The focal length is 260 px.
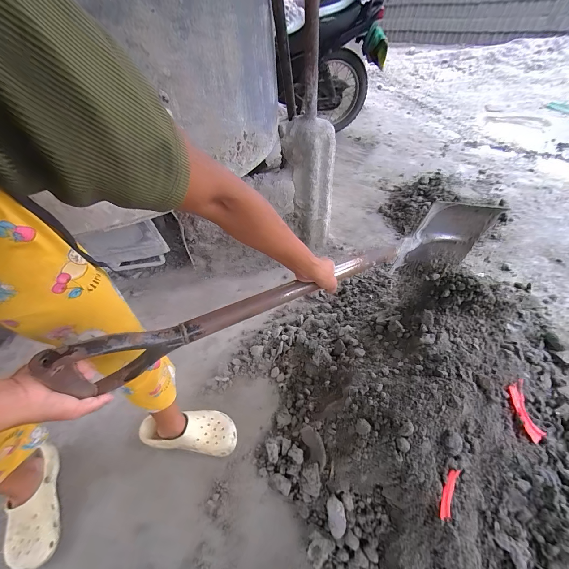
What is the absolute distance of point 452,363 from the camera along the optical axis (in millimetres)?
659

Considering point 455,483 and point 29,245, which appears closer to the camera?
point 29,245

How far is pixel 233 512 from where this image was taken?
659mm

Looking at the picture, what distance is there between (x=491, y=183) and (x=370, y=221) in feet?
3.441

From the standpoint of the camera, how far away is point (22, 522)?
0.640 metres

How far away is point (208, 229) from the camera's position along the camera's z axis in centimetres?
107.0

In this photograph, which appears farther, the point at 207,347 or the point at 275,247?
the point at 207,347

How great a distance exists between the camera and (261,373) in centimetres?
90.6

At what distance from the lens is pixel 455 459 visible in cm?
58.1

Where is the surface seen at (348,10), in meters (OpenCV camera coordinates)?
(0.485, -2.072, 1.990)

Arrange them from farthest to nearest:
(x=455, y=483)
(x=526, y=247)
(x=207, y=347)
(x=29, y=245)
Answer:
1. (x=526, y=247)
2. (x=207, y=347)
3. (x=455, y=483)
4. (x=29, y=245)

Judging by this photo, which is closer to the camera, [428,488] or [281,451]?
[428,488]

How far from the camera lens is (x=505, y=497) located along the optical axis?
622mm

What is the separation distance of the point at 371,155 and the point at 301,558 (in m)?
2.510

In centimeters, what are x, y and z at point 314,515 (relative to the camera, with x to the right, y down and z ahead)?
(7.3, 56.4, 64.5)

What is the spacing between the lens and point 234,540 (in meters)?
0.628

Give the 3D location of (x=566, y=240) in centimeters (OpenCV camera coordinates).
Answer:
(151.0, -23.4, 141.0)

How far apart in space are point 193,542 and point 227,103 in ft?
3.484

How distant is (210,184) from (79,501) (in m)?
0.937

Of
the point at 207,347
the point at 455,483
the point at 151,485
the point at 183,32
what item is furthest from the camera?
the point at 207,347

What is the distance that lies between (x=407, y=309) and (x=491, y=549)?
1.873 ft

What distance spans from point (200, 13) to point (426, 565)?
1215mm

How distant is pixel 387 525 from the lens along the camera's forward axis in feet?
1.944
